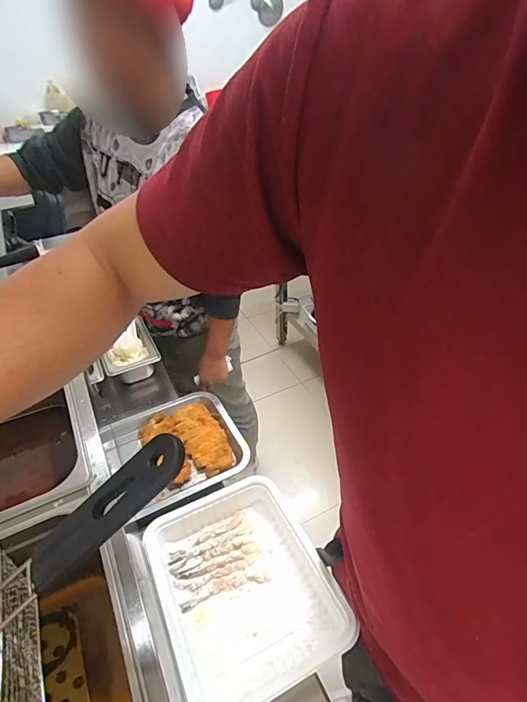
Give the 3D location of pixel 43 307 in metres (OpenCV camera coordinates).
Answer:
(-0.159, -0.031, 0.305)

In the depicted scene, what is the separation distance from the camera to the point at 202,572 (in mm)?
558

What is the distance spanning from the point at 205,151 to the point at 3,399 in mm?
217

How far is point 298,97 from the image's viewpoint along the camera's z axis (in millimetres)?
212

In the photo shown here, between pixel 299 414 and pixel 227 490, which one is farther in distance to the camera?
pixel 299 414

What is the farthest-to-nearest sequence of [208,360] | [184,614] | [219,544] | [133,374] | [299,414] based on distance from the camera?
[299,414]
[208,360]
[133,374]
[219,544]
[184,614]

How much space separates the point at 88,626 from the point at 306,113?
0.554 metres

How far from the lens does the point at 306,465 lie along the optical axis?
162.1cm

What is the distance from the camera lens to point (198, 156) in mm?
269

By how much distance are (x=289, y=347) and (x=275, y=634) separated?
5.434 feet

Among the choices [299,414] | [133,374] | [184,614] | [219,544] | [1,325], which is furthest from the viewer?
[299,414]

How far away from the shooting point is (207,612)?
522 mm

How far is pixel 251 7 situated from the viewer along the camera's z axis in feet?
7.208

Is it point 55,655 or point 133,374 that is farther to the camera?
point 133,374

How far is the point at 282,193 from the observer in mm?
247

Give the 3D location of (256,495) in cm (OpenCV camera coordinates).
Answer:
(-1.1, 22.6, 64.0)

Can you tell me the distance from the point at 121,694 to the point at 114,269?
1.451 feet

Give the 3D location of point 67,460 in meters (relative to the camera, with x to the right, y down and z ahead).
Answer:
(-0.304, 0.172, 0.647)

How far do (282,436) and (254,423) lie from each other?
386 millimetres

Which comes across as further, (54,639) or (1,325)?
(54,639)

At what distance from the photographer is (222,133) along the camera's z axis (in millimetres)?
250

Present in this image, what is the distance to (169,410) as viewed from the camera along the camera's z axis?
30.55 inches

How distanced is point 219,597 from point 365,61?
578 mm
